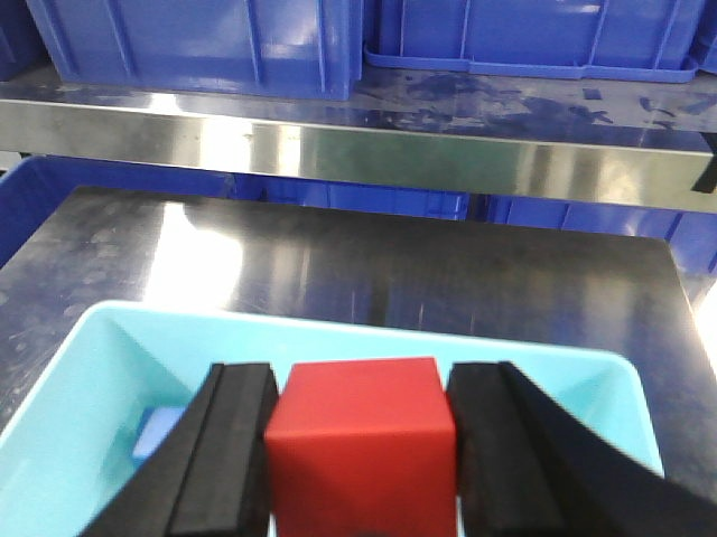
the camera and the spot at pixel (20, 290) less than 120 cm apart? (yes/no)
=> Yes
